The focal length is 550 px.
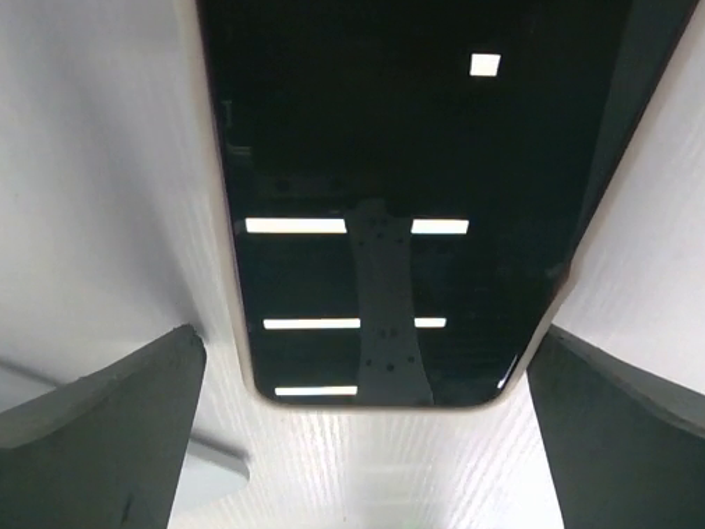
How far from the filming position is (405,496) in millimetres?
243

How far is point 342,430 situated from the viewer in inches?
7.74

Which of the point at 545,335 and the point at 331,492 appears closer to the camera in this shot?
the point at 545,335

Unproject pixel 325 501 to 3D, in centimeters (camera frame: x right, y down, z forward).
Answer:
(-1.2, 10.9, 24.8)

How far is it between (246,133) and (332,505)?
0.685ft

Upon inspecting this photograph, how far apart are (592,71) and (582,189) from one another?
0.081ft

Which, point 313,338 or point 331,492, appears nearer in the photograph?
point 313,338

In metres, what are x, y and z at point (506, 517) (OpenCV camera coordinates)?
(0.075, 0.123, 0.260)

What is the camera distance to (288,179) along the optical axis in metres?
0.100

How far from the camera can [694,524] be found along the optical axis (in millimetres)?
70

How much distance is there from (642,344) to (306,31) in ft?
0.425

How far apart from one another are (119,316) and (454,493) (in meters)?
0.165

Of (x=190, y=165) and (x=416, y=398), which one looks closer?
(x=190, y=165)

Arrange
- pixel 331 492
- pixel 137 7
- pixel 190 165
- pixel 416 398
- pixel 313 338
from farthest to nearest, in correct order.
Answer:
pixel 331 492, pixel 416 398, pixel 313 338, pixel 190 165, pixel 137 7

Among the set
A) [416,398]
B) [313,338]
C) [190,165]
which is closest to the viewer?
[190,165]

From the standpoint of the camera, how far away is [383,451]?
0.209 m

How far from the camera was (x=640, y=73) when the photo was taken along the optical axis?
0.286 ft

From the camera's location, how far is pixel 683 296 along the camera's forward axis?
138mm

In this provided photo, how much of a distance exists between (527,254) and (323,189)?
0.153 ft

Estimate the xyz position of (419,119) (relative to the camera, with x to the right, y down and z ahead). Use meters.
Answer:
(0.011, -0.024, 0.091)

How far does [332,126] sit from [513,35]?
32mm

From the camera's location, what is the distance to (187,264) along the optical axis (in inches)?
5.28

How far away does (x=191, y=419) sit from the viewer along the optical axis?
5.48 inches
